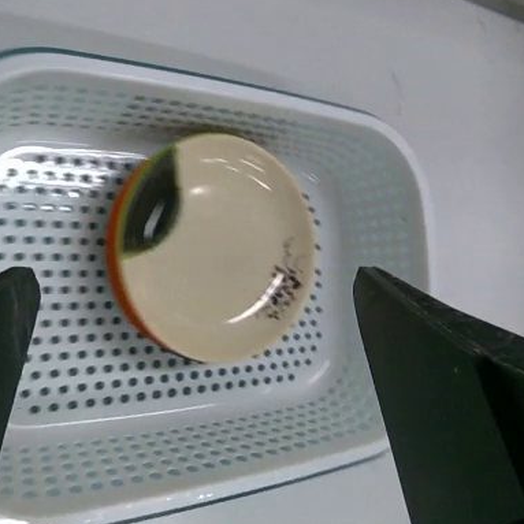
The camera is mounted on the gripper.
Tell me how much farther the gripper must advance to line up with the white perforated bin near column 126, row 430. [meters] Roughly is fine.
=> 0.03
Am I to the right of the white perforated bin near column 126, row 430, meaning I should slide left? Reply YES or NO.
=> YES
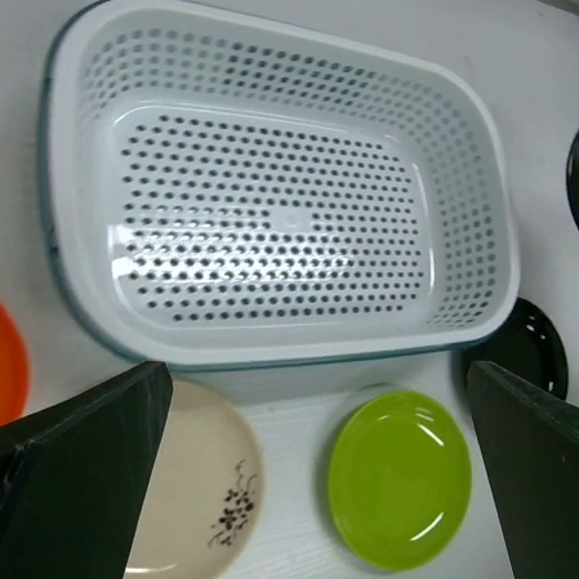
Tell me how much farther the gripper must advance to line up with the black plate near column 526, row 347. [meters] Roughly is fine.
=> 0.23
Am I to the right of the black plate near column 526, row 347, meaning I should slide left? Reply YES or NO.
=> NO
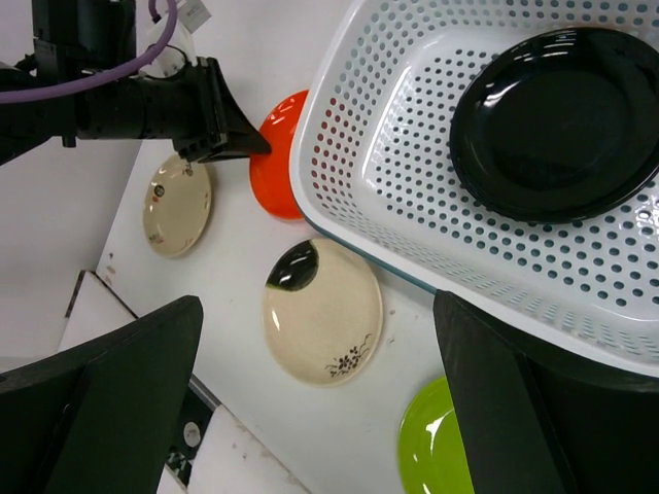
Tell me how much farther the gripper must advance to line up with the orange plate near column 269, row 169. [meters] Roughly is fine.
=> 0.31
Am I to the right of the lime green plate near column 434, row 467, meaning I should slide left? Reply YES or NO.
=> NO
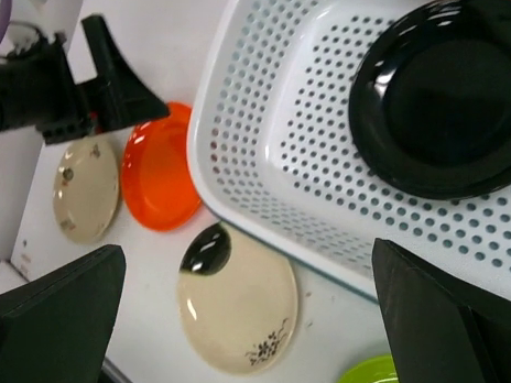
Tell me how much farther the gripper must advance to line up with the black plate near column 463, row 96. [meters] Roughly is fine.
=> 0.17
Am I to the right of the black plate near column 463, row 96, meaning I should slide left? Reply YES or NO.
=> NO
